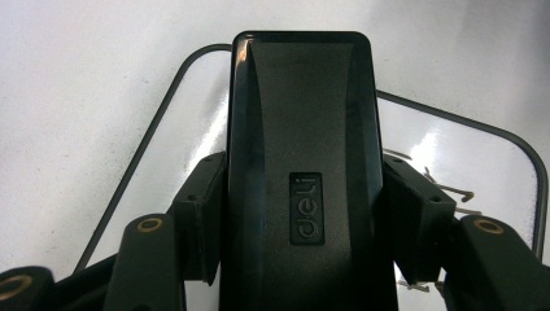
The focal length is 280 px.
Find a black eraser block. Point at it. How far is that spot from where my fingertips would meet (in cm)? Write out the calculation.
Where the fingertips would meet: pixel (299, 174), depth ≈ 11.4 cm
Black eraser block: pixel (301, 175), depth ≈ 8.0 cm
Forward = object depth − fingertip depth = 8.0 − 11.4 = -3.4 cm
Right of the fingertips ≈ -0.2 cm
Down from the fingertips ≈ -0.2 cm
Straight-line distance = √(forward² + right² + down²) = √((-3.4)² + (-0.2)² + (-0.2)²) = 3.4 cm
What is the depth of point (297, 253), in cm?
7.5
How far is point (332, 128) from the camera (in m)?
0.084
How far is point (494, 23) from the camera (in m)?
0.137
